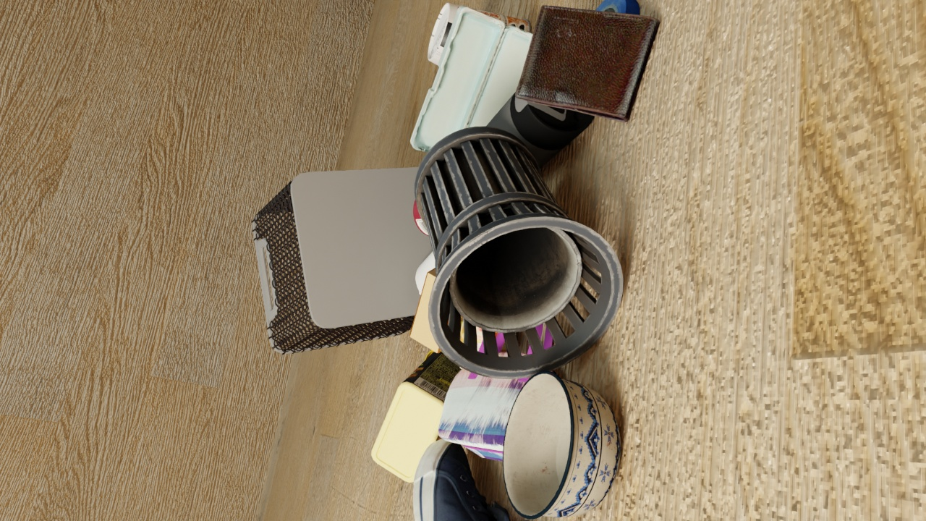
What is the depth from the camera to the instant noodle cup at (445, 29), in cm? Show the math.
Edges: (427, 59), (530, 22)
True size across the line of sight ≈ 16.4 cm
Size in pixels = √((530 − 427)² + (59 − 22)²) = 109 px
Focal length ≈ 660 px
Distance = focal length × true size ÷ size in pixels = 660 × 16.4 ÷ 109 = 99.3 cm
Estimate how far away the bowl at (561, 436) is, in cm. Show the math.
Edges: (551, 372), (551, 516)
True size across the line of sight ≈ 11.8 cm
Size in pixels = 516 − 372 = 144 px
Distance = focal length × true size ÷ size in pixels = 660 × 11.8 ÷ 144 = 54.1 cm
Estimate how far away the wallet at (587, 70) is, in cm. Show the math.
Edges: (531, 41), (642, 75)
True size across the line of sight ≈ 11.4 cm
Size in pixels = √((642 − 531)² + (75 − 41)²) = 116 px
Distance = focal length × true size ÷ size in pixels = 660 × 11.4 ÷ 116 = 64.9 cm
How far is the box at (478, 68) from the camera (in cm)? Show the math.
Edges: (462, 6), (426, 151)
True size across the line of sight ≈ 20.2 cm
Size in pixels = √((462 − 426)² + (151 − 6)²) = 149 px
Distance = focal length × true size ÷ size in pixels = 660 × 20.2 ÷ 149 = 89.5 cm
